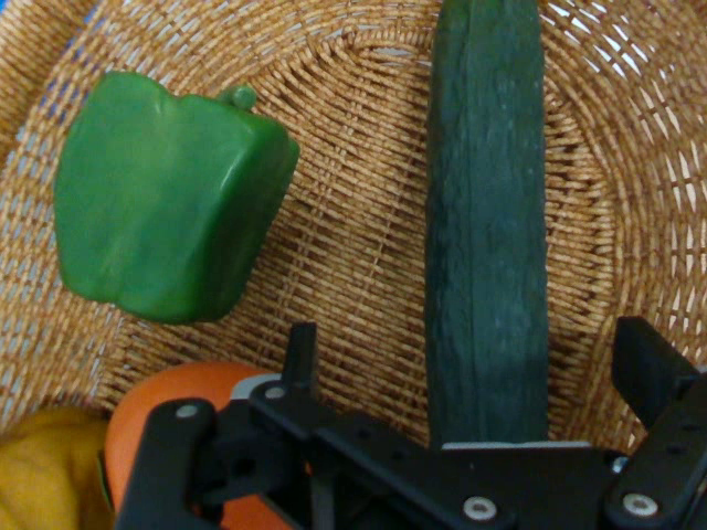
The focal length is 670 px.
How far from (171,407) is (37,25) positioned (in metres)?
0.16

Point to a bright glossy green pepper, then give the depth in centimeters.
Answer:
(167, 198), 20.6 centimeters

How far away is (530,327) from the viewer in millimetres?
194

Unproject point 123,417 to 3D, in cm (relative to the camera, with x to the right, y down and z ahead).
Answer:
(-6.7, 4.5, 19.4)

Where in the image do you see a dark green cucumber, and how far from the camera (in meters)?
[486,255], 0.196 meters

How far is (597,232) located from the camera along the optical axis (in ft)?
0.78

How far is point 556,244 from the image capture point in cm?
24.0

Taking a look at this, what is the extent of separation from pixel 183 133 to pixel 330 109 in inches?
3.01

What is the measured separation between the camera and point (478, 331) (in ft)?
0.64

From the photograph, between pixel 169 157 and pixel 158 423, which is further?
pixel 169 157

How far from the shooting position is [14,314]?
0.25m

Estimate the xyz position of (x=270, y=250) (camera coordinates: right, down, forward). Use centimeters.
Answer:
(-3.3, -0.6, 26.3)

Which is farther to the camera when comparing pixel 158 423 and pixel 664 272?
pixel 664 272

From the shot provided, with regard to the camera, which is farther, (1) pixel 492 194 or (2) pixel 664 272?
(2) pixel 664 272

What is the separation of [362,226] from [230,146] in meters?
0.07

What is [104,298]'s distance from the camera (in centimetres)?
21.5

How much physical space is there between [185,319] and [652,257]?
158mm

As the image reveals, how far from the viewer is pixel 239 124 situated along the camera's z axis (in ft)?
0.67

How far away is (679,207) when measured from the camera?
0.730 ft
